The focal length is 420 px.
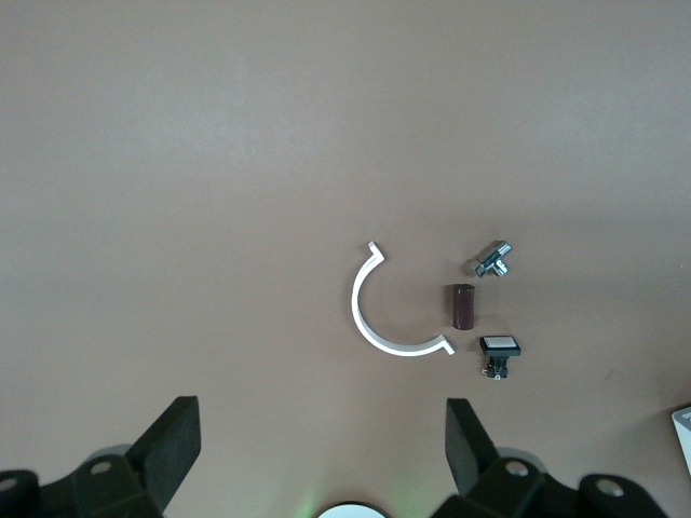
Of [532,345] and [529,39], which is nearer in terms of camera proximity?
[529,39]

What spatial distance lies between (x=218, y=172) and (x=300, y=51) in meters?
0.197

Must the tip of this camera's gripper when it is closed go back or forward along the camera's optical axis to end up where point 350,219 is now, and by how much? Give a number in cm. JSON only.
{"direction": "forward", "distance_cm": 42.9}

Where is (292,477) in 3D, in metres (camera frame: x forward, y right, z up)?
(0.693, -0.095, -0.357)

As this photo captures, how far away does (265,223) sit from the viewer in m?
0.601

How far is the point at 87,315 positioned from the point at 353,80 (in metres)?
0.533

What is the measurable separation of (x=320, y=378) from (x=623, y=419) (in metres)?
0.472

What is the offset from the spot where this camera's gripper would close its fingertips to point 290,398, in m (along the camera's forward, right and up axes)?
(0.496, -0.081, -0.152)

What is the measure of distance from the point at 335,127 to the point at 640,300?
500mm

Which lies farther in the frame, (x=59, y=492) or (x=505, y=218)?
(x=505, y=218)

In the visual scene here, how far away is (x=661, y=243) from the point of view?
1.895 ft

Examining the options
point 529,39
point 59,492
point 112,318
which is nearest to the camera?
point 59,492

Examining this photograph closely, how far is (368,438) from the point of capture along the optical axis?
2.197 ft

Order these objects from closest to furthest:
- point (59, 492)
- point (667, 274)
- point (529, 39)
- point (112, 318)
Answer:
point (59, 492)
point (529, 39)
point (667, 274)
point (112, 318)

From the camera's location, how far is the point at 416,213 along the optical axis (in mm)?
586

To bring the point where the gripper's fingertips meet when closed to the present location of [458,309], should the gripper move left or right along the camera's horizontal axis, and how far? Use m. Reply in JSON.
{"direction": "right", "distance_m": 0.165}

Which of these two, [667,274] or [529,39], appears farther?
[667,274]

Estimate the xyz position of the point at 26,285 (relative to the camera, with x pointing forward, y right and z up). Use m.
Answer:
(0.641, -0.498, -0.034)

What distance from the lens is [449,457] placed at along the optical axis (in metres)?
0.152

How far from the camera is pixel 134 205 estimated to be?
1.984ft

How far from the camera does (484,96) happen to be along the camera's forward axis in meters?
0.548

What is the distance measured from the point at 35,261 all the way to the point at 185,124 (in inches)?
12.59

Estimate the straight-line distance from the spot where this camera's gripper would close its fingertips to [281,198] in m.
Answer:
0.462

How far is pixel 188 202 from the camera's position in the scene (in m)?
0.600

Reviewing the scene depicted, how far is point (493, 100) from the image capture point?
1.800 feet

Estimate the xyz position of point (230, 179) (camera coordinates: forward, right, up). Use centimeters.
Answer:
(59.0, -16.7, 11.8)

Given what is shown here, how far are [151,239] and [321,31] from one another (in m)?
0.375
